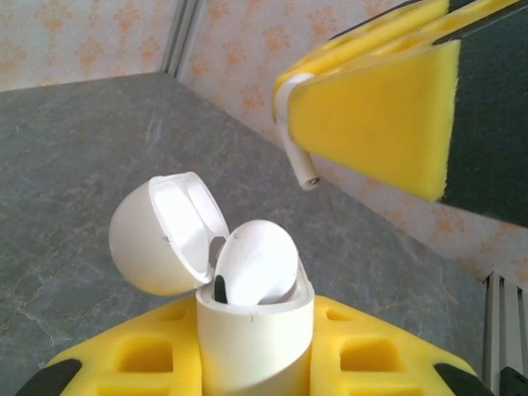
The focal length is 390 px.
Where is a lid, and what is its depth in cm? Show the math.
Location: (160, 232)
Edges: (141, 185), (193, 288)
Span in the image = √((193 - 141)² + (288 - 185)²) = 115 px
True span ≈ 1.9 cm
Depth = focal length × true span / span in the image = 390 × 1.9 / 115 = 6.4 cm
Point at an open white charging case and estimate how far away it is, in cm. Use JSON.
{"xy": [254, 337], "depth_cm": 6.1}
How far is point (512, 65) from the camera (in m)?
0.079
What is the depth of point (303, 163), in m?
0.107
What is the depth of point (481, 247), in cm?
64.8
